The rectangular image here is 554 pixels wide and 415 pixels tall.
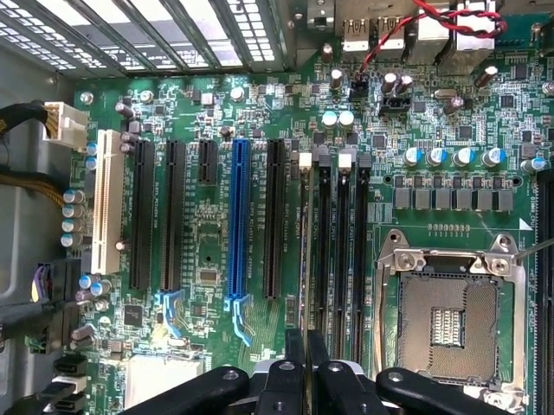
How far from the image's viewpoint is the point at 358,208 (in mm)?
190

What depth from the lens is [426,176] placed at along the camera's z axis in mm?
188

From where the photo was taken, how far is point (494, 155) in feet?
0.577

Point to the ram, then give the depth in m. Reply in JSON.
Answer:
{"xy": [305, 260], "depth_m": 0.194}

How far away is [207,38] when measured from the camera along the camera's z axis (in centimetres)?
17.2

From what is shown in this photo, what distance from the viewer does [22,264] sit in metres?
0.196

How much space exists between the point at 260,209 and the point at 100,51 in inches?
4.92

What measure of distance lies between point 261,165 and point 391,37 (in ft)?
0.320

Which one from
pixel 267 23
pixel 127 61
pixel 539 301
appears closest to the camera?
pixel 267 23

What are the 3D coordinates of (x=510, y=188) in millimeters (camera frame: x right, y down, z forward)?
(125, -12, 181)

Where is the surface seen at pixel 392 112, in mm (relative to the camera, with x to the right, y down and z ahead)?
(65, -56, 191)

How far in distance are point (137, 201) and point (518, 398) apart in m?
0.235

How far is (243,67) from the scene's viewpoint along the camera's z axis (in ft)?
0.655

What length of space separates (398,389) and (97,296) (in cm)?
19.4

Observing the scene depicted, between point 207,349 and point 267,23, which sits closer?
point 267,23

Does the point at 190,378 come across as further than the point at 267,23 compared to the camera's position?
Yes

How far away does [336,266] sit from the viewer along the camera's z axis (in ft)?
0.628

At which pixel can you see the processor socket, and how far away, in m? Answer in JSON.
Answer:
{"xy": [446, 316], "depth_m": 0.183}

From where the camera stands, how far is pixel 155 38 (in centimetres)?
17.2
